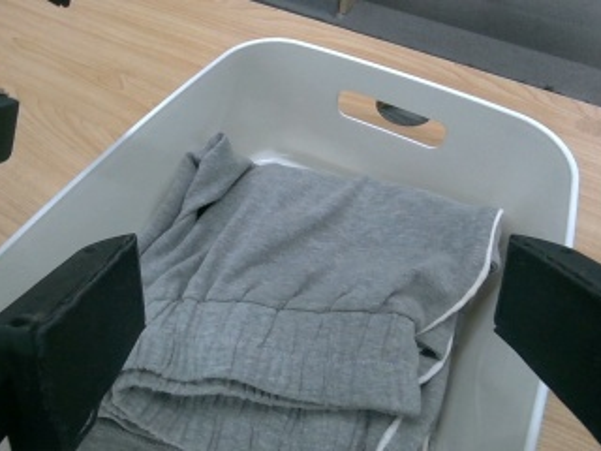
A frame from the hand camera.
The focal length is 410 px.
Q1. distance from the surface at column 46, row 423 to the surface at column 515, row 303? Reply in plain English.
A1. Close to 0.090 meters.

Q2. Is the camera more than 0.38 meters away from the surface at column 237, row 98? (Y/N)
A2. N

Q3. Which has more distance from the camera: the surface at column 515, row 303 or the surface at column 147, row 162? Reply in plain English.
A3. The surface at column 147, row 162 is further away.

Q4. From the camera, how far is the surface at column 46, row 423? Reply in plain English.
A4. The surface at column 46, row 423 sits about 0.058 meters away.

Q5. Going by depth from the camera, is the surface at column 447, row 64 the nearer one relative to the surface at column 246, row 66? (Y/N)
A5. N

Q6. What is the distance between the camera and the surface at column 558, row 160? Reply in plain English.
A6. About 0.205 meters.

